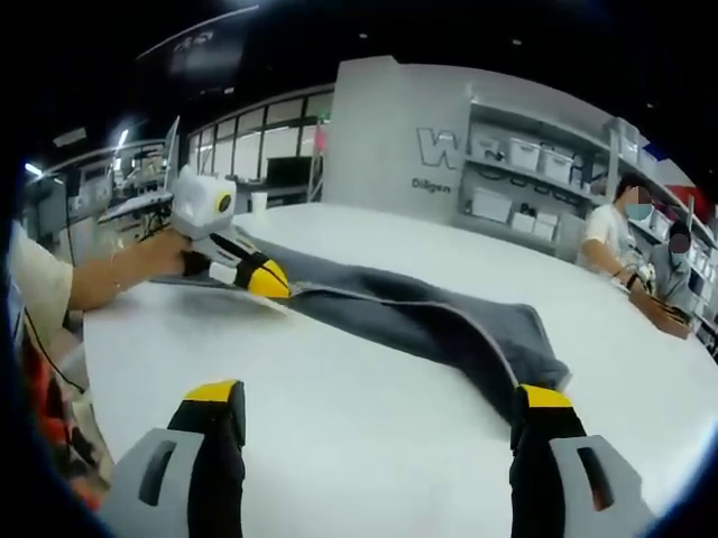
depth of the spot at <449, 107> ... 2.080 m.
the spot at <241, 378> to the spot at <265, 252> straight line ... 0.314 m.
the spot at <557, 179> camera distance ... 1.450 m.
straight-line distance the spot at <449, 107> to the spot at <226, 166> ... 4.990 m.
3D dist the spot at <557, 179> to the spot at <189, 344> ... 2.389 m.
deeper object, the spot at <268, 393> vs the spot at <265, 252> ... The spot at <265, 252>.
